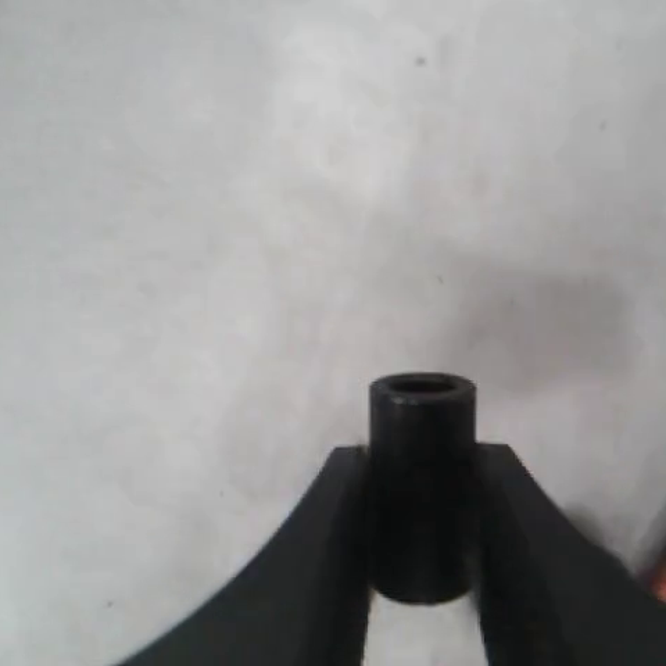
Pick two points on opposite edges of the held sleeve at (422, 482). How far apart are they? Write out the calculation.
Physical size ≈ 3.8 cm
Edge pixels: (422, 373), (422, 604)
Size in pixels = 604 − 373 = 231 px
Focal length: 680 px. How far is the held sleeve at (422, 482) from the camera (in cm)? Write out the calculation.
Distance = focal length × physical size / size in pixels = 680 × 3.8 / 231 = 11.2 cm
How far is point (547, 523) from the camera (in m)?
0.09
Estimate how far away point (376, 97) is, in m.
0.21
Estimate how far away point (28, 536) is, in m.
0.19
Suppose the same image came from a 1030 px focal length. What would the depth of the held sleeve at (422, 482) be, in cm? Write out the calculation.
Distance = focal length × physical size / size in pixels = 1030 × 3.8 / 231 = 16.9 cm
